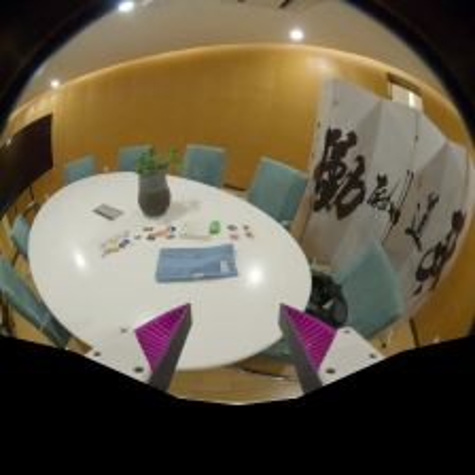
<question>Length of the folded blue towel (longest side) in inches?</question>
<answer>Around 12.9 inches.</answer>
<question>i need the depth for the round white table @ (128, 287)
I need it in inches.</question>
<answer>Around 24.8 inches.</answer>
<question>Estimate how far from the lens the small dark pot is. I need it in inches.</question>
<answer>Around 37.3 inches.</answer>
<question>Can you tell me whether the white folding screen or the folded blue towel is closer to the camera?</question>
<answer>The folded blue towel.</answer>
